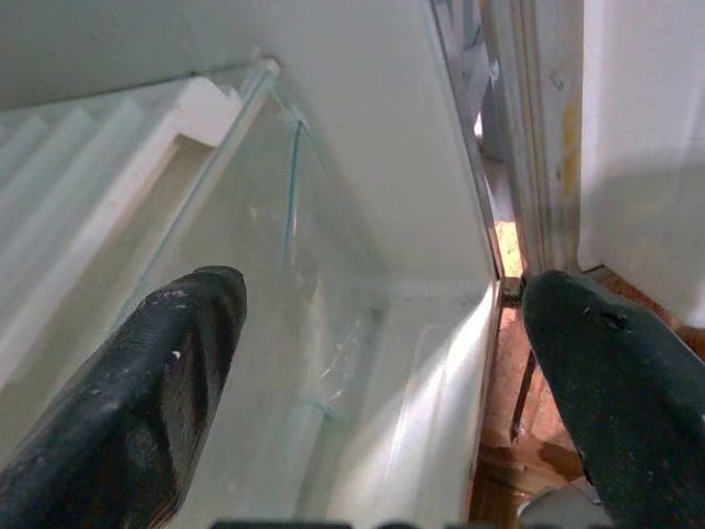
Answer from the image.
Depth comparison of pixel [376, 42] and pixel [336, 408]: the farther is pixel [336, 408].
Pixel [578, 424] lies at roughly 0.081 metres from the camera.
Depth-wise, pixel [384, 430] exceeds pixel [571, 180] by 0.056 metres.
